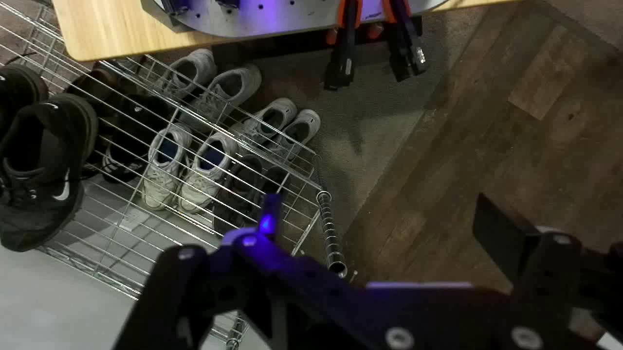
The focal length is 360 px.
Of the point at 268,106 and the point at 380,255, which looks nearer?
the point at 268,106

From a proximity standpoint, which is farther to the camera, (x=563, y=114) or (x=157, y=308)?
(x=563, y=114)

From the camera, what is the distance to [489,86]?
1.292m

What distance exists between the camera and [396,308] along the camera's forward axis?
0.081 m

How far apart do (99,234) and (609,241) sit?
180.8 centimetres

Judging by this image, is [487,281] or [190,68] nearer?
[190,68]

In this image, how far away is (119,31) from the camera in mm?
530

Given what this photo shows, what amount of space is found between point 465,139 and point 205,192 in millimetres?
948

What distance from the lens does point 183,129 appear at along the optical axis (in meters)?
1.060

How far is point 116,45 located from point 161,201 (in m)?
0.687

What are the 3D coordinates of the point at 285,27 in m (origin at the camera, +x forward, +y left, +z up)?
(0.479, 0.037, 0.200)

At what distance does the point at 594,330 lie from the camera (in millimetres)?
1480

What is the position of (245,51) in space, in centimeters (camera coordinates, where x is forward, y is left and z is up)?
(124.0, 23.7, 43.4)

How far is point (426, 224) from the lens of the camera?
1.402 m

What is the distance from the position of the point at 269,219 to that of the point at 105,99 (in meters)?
1.021

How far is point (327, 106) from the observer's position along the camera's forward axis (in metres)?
1.292

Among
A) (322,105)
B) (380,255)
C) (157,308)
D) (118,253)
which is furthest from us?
(380,255)

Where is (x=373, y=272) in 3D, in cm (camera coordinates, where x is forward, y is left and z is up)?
(143.9, -24.1, -38.7)

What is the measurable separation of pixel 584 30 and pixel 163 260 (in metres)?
1.609

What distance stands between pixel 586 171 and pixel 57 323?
5.550ft

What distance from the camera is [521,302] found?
8.1 cm

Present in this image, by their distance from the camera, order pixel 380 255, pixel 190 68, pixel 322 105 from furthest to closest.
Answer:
pixel 380 255 > pixel 322 105 > pixel 190 68

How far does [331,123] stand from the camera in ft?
4.290
